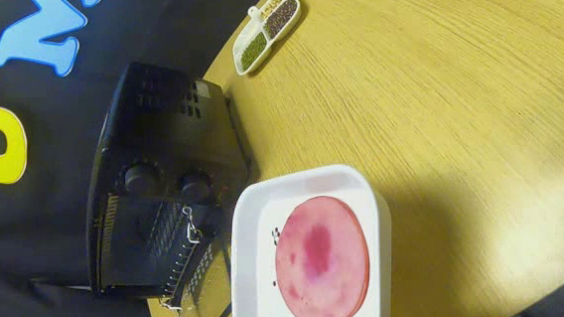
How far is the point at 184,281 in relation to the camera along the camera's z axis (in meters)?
0.482

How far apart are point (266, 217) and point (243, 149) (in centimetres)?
21.1

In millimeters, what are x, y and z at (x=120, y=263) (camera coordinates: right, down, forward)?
(-311, 190, 496)

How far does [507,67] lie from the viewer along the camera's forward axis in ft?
0.587

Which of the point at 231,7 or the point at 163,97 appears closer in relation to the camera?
the point at 163,97

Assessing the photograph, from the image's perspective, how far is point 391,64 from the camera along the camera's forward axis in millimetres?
271

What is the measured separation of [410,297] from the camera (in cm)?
19.1

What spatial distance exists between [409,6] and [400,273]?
0.290m

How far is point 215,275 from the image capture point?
413 mm

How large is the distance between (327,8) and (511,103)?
0.306m

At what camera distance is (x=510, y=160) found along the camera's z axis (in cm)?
16.1

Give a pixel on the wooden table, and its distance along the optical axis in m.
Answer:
[538, 140], 0.148 m

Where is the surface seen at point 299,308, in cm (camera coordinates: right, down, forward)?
(0.5, 10.5, 17.9)

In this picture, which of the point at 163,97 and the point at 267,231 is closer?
the point at 267,231

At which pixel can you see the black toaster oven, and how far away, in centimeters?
(162,140), 34.1 centimeters

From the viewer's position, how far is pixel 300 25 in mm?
430

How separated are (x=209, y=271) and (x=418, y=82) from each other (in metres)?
0.388

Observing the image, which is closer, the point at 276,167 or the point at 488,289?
the point at 488,289

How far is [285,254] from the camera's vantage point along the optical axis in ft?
0.668

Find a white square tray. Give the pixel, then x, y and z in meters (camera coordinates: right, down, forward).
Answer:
(261, 311), at (-0.023, 0.129, 0.218)
